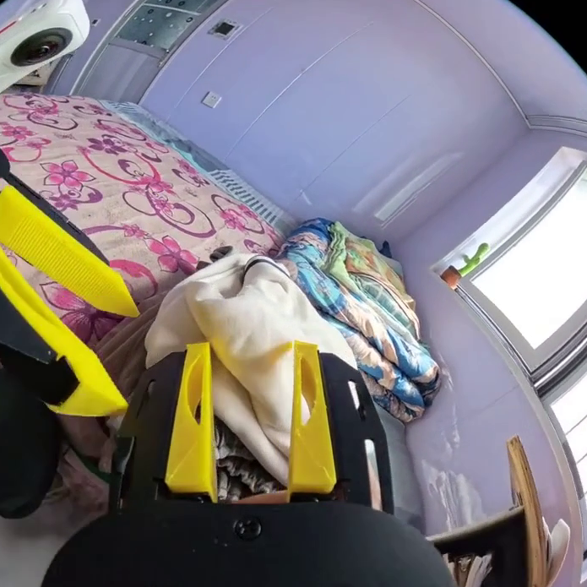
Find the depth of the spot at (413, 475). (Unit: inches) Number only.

24.0

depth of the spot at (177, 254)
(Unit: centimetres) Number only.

49.6

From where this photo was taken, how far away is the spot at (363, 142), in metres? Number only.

1.549

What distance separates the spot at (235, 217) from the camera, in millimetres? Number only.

929

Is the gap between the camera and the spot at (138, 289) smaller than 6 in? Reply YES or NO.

NO.

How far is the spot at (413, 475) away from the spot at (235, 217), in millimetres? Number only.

1149

